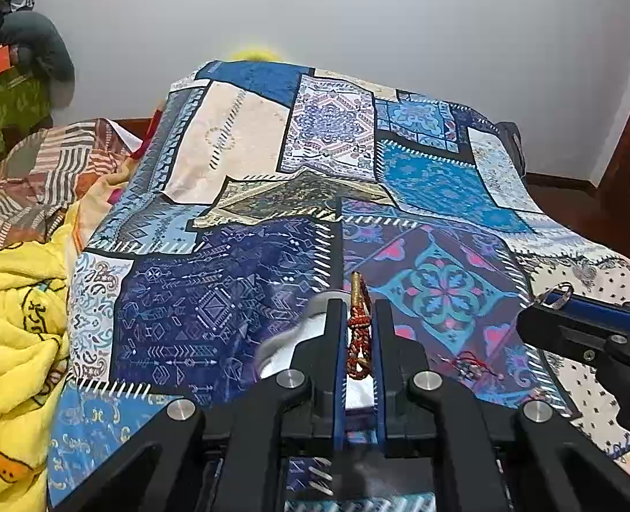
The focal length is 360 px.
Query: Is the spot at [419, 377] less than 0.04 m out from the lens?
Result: nope
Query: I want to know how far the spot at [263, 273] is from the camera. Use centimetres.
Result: 29.1 cm
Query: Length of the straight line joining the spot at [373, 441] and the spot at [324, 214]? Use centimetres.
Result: 22.8 cm
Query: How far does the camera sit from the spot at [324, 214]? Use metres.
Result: 0.362 m
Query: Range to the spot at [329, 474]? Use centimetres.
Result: 18.8 cm
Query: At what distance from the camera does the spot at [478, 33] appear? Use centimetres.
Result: 118.0 cm
